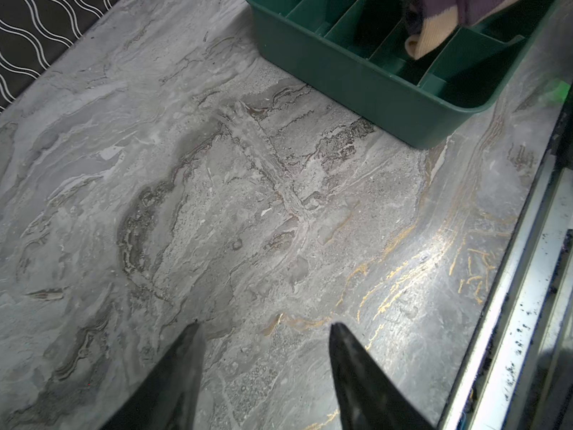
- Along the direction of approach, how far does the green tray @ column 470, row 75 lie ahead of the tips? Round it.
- 27 centimeters
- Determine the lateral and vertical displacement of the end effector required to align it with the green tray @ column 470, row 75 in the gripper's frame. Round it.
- right by 25 centimeters, up by 9 centimeters
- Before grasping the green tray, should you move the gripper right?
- yes
